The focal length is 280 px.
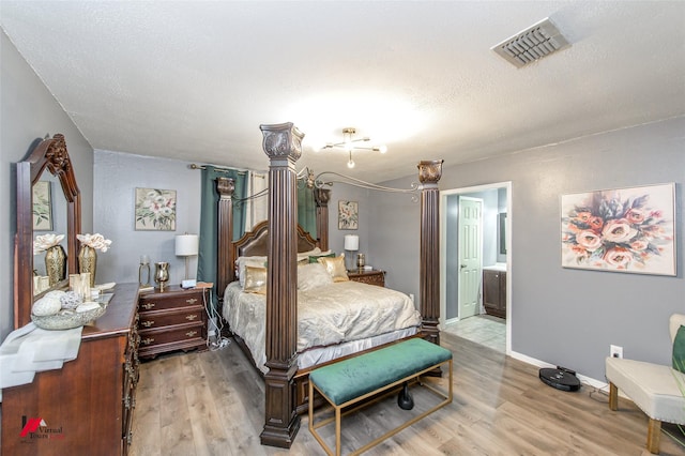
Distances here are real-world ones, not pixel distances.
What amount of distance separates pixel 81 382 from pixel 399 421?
6.84 ft

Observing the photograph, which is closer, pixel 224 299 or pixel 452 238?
pixel 224 299

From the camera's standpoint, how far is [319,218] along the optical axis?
4848mm

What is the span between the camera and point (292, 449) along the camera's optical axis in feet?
6.25

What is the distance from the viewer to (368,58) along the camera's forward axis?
1524 mm

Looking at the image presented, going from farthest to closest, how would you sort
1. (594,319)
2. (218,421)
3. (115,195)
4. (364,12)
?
(115,195) > (594,319) > (218,421) > (364,12)

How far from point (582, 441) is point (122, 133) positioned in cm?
460

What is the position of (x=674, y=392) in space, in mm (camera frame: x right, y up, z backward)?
(2210, -1093, -1857)

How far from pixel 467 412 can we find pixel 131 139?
161 inches

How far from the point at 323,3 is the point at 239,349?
362 centimetres

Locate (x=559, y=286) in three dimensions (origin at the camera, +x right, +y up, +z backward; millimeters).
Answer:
(2319, -624, -2988)

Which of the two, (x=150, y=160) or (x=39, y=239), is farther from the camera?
(x=150, y=160)

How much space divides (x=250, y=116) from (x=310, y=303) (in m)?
1.77

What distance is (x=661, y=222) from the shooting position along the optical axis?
2350mm

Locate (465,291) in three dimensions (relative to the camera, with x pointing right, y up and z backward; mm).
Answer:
(2124, -1104, -4840)

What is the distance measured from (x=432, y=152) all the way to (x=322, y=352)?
2.53 meters

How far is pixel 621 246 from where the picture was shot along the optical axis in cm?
256

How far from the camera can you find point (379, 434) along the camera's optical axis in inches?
81.2

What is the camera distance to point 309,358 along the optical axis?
2275mm

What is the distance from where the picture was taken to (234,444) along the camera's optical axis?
194 centimetres

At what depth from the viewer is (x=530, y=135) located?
2.75 meters

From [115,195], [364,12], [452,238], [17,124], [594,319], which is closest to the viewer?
[364,12]

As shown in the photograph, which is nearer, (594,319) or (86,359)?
(86,359)
